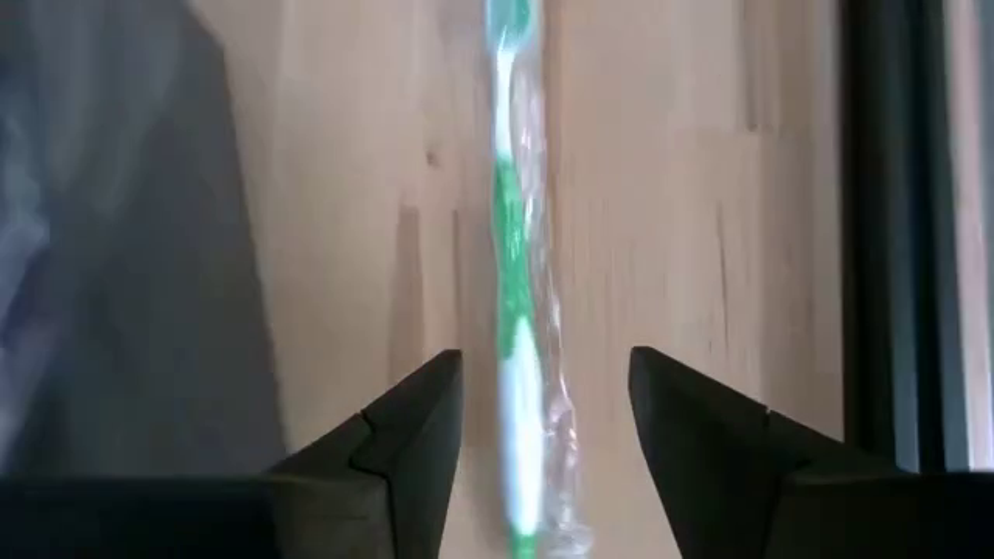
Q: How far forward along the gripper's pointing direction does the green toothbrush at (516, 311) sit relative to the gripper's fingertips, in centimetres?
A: Looks like 5.0 centimetres.
